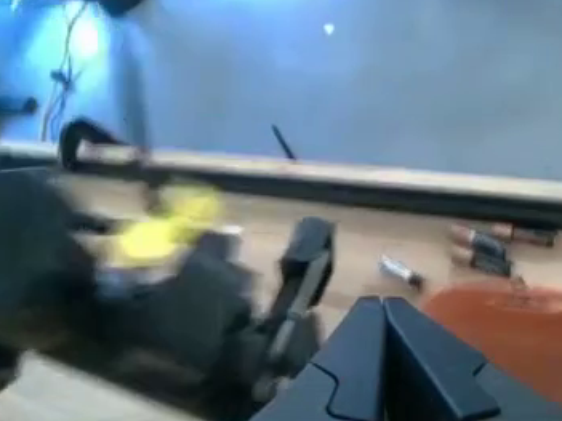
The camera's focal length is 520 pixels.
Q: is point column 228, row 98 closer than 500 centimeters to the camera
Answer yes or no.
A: yes
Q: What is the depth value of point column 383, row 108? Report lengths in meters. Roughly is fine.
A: 1.59 meters
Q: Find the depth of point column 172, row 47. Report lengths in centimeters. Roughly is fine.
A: 220 centimeters
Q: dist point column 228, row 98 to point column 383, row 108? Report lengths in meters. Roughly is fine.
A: 0.61 meters
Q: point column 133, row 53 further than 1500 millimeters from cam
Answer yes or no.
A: yes
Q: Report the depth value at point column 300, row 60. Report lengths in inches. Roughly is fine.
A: 73 inches
